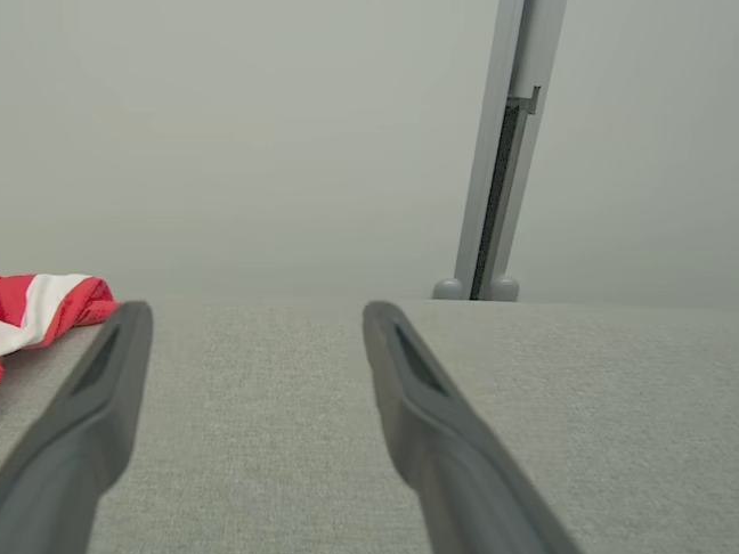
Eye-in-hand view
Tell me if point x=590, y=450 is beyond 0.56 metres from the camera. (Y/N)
N

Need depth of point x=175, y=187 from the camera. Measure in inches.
27.7 inches

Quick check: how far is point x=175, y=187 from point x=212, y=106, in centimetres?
11.4 centimetres

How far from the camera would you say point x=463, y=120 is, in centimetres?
73.7 centimetres

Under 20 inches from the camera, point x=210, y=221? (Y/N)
N

